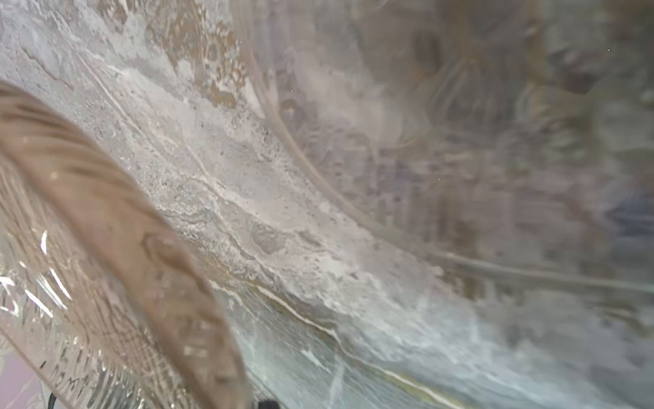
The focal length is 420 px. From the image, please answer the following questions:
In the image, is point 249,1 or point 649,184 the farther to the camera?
point 249,1

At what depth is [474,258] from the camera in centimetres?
11.3

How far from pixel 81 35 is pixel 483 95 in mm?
183

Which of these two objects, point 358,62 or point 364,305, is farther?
point 364,305

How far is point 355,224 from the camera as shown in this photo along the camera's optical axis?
0.129 m

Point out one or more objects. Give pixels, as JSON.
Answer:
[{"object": "amber glass plate", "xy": [45, 236]}, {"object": "clear glass plate", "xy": [488, 79]}]

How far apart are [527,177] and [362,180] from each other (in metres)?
0.040

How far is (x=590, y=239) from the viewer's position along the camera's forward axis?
0.098 metres

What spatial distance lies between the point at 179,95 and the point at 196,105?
0.010m

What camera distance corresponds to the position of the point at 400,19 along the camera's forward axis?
0.340ft

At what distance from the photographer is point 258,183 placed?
146mm

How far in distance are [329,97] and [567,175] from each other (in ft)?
0.189

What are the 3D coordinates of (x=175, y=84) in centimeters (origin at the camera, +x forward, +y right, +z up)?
(15.6, -5.9, 4.4)

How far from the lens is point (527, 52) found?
93mm

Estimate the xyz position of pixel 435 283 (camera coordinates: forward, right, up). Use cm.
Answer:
(12.1, 2.7, -1.9)

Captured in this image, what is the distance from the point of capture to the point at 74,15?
0.183 m

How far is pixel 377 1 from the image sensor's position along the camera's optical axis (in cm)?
10.5

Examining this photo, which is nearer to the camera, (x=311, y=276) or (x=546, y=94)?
(x=546, y=94)
